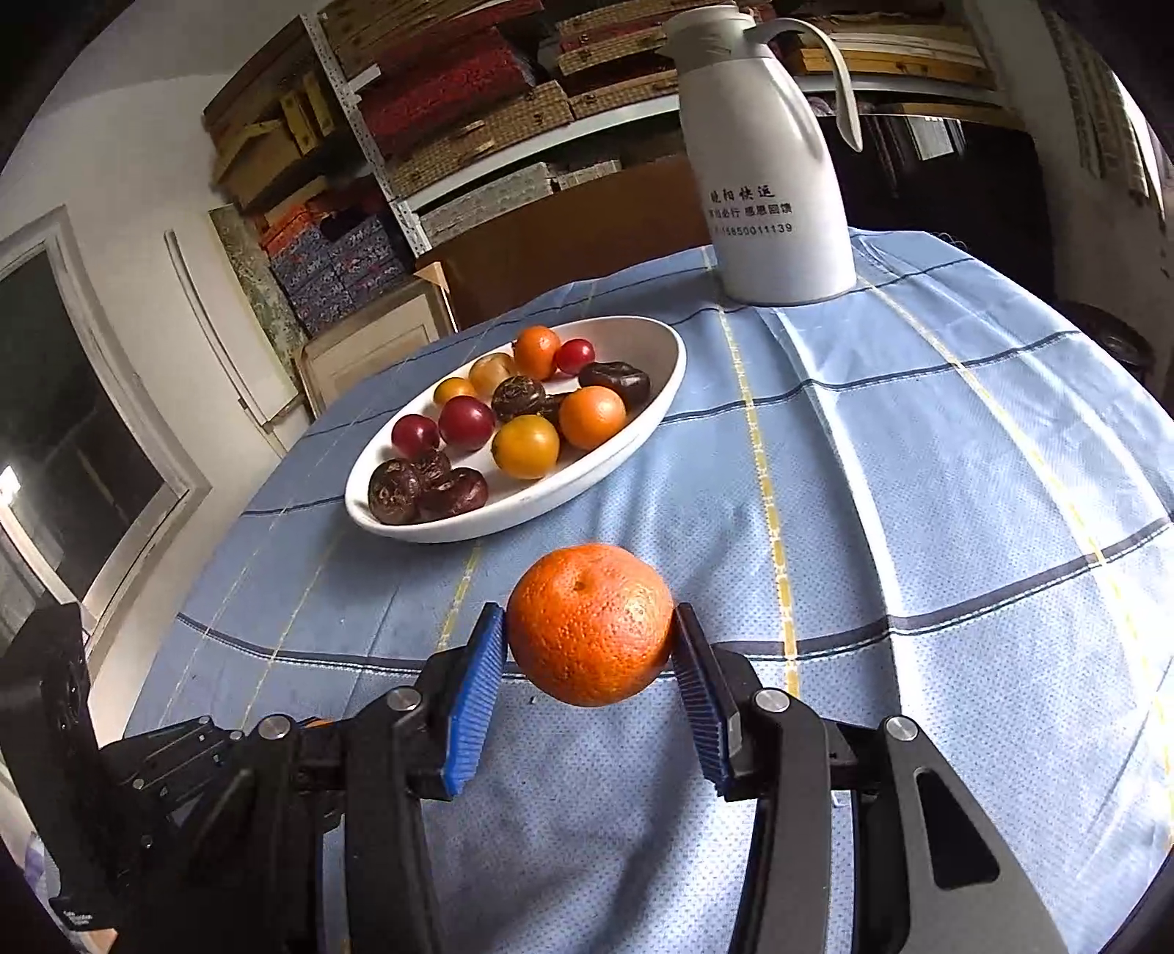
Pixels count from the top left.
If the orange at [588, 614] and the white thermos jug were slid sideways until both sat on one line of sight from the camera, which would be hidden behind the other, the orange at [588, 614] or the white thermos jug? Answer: The white thermos jug
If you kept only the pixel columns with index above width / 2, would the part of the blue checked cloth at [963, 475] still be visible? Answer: Yes
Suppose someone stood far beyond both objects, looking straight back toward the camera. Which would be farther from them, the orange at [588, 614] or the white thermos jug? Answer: The orange
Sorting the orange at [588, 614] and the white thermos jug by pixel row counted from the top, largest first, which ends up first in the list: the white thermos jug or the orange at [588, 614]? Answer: The orange
